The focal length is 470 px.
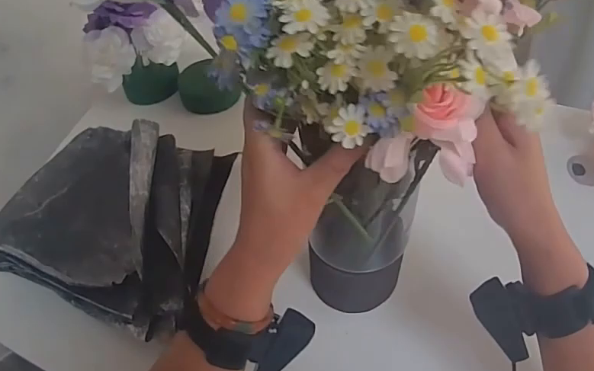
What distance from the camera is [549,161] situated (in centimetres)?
58.4

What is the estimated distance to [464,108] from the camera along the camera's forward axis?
0.26 m

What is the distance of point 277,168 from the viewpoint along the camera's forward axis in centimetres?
30.1

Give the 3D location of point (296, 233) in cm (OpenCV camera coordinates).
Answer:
(-0.1, 3.2, 31.4)

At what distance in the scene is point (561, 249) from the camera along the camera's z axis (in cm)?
27.2

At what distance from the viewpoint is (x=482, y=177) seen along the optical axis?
0.901 ft

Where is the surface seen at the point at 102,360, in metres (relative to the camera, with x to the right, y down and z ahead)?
(-0.202, 0.189, 0.441)

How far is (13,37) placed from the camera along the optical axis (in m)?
0.70

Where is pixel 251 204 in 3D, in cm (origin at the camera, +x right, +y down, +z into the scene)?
(-3.0, 1.3, 31.3)

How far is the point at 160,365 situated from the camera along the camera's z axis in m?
0.35

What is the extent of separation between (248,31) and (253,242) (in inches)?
6.10

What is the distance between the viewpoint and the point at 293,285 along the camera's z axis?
1.661 feet

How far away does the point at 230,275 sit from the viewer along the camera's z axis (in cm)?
32.6

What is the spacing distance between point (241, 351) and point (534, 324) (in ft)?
0.72
